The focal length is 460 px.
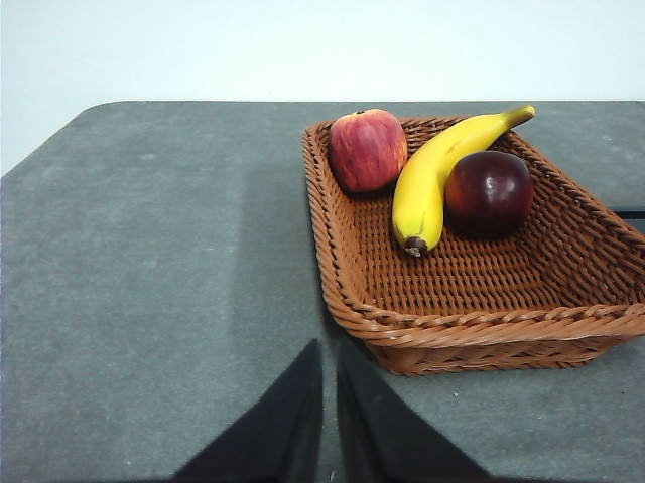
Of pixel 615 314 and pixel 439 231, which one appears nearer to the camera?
pixel 615 314

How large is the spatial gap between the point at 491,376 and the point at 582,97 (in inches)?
26.07

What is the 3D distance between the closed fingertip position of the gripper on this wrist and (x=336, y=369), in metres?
0.15

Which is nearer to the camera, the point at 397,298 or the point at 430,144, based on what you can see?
the point at 397,298

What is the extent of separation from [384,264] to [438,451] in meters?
0.27

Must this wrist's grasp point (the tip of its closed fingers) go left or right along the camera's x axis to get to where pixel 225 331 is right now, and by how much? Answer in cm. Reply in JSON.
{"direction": "left", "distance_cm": 6.7}

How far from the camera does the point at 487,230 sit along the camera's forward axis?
1.147 feet

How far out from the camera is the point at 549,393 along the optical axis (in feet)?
0.83

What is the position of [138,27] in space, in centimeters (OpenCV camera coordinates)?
(-26.4, -29.6, 63.4)

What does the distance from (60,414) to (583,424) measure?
0.886 ft

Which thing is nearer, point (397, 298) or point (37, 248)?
point (397, 298)

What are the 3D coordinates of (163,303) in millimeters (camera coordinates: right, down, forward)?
(-113, 42, 310)

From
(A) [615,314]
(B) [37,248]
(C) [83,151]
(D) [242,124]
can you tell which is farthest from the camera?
(D) [242,124]

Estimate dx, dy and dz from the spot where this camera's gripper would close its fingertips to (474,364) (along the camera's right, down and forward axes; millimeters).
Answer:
(79, 39, 133)

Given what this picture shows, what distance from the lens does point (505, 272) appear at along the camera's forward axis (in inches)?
13.10

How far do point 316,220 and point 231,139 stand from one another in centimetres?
32.0

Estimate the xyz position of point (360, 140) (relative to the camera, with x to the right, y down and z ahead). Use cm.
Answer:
(2.5, -8.5, 38.1)

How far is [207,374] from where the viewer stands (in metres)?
0.26

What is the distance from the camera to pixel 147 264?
34.8 centimetres

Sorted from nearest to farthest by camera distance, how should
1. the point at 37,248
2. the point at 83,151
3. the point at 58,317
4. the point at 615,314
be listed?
the point at 615,314 < the point at 58,317 < the point at 37,248 < the point at 83,151

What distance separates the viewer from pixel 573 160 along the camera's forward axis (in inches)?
21.09

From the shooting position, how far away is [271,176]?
48.1cm

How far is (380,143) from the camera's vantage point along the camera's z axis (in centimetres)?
38.3

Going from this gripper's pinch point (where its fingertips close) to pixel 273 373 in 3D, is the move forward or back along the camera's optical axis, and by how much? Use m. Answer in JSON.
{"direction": "forward", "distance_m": 0.138}

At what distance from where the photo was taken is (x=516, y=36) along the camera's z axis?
68.9 centimetres

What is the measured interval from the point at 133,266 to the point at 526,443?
0.931 feet

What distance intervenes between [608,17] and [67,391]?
0.82 m
